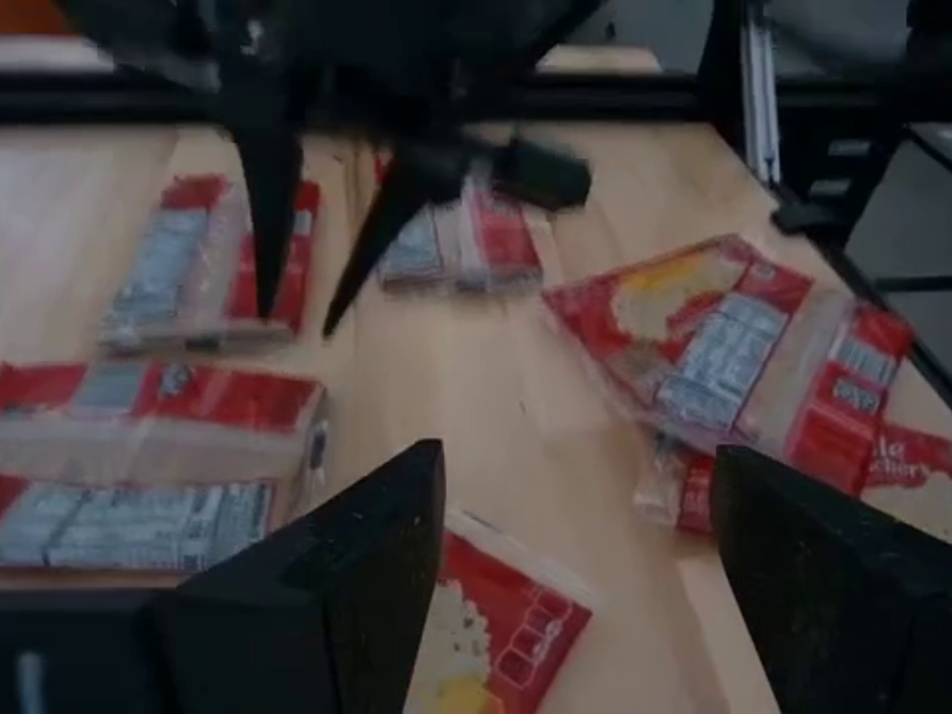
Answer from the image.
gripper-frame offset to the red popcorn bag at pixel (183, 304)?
Go 205 millimetres left, 36 millimetres down and 250 millimetres forward.
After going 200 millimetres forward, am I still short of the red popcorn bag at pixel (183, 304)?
Yep
